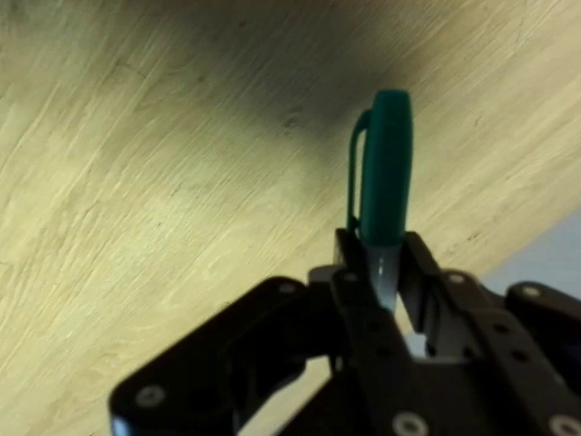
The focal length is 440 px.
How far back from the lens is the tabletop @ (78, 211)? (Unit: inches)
It's roughly 10.7 in from the lens.
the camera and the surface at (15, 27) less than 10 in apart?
Yes.
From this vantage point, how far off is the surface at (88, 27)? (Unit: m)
Roughly 0.205 m from the viewpoint.
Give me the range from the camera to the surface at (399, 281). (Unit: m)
It's roughly 0.163 m from the lens.
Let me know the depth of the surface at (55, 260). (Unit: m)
I'd estimate 0.292 m.
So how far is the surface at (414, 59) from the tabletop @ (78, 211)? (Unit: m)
Just about 0.229 m.
